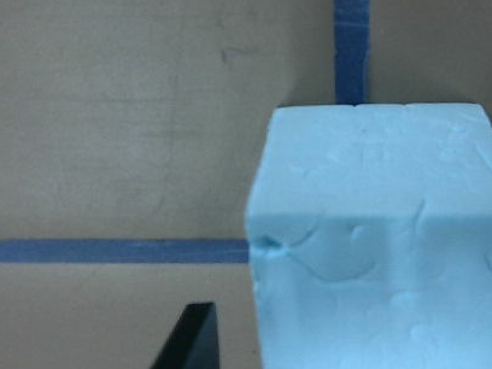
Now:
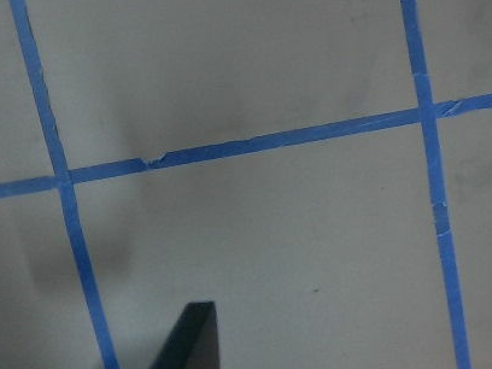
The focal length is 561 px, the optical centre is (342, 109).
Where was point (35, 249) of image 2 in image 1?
out of view
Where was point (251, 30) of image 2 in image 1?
out of view
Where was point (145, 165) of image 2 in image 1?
out of view
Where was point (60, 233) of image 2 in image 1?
out of view
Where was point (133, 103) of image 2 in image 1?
out of view
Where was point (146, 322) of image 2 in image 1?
out of view
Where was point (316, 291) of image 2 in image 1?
out of view
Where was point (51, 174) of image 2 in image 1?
out of view
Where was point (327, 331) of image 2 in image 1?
out of view
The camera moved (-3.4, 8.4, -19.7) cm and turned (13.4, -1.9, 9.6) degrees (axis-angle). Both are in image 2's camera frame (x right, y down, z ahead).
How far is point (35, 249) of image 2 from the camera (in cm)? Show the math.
Match in image 1: out of view, so can't triangulate
Depth ≈ 38.4 cm
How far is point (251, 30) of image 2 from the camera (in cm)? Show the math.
Match in image 1: out of view, so can't triangulate
Depth ≈ 35.8 cm
